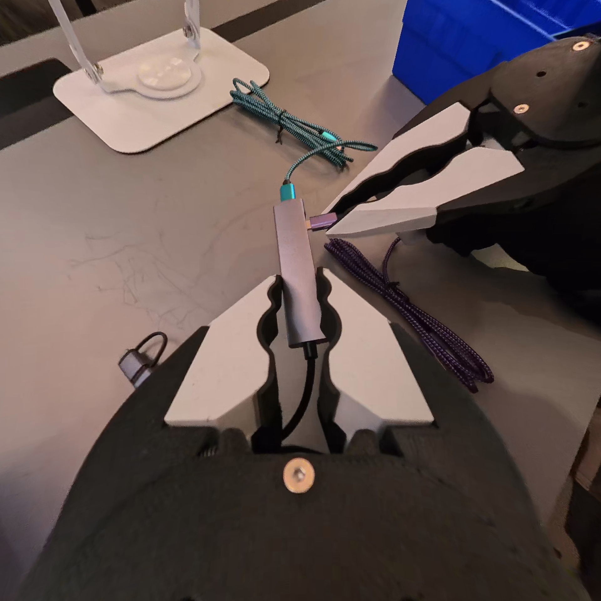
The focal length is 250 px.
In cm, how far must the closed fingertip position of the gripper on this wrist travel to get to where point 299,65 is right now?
37.0

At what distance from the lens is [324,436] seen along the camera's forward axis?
0.599 feet

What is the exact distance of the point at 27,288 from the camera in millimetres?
212

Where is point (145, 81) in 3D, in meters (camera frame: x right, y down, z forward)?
(-0.185, -0.261, 0.301)

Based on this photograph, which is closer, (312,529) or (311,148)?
(312,529)

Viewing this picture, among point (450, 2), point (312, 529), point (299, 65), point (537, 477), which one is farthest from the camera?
point (299, 65)

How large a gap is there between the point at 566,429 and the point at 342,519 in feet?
0.83

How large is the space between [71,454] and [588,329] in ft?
1.38

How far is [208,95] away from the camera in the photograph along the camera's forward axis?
31.0cm

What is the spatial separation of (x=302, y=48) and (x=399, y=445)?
1.653 ft

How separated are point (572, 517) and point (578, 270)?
199 millimetres

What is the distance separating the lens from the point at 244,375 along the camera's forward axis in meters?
0.07

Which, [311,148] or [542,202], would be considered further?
[311,148]

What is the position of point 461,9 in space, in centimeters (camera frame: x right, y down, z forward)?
(15.8, -28.4, 24.7)

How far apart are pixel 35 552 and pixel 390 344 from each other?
24.3 cm

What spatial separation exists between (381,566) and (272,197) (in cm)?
27.2

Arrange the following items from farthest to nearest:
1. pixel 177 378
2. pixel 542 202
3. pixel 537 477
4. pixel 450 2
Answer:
pixel 450 2 → pixel 537 477 → pixel 542 202 → pixel 177 378

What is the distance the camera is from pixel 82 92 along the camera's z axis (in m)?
0.30

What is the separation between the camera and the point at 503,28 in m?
0.23

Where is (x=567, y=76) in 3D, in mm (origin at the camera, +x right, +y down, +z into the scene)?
(131, -110, 124)

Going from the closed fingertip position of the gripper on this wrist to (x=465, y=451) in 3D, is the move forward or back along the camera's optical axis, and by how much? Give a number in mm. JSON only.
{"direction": "back", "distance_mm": 95}

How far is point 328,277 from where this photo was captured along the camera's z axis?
12.3 centimetres

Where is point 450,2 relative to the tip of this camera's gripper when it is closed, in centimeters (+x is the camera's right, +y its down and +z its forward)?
(15.0, -28.2, 10.1)

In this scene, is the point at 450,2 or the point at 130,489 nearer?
the point at 130,489

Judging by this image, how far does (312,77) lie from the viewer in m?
0.34

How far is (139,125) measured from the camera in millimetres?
285

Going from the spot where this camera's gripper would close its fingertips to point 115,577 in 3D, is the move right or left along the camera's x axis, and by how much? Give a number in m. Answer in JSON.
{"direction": "left", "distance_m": 0.028}
